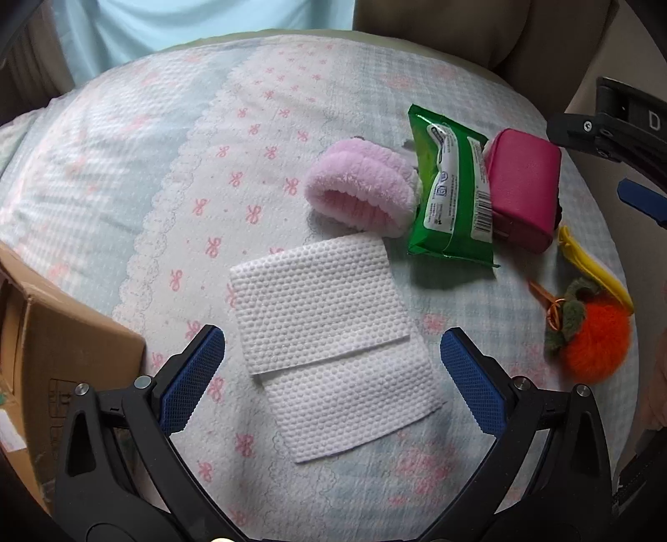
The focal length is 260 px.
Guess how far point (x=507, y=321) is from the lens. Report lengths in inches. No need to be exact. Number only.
6
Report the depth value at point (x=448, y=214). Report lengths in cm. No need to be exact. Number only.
14
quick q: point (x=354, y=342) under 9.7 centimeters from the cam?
No.
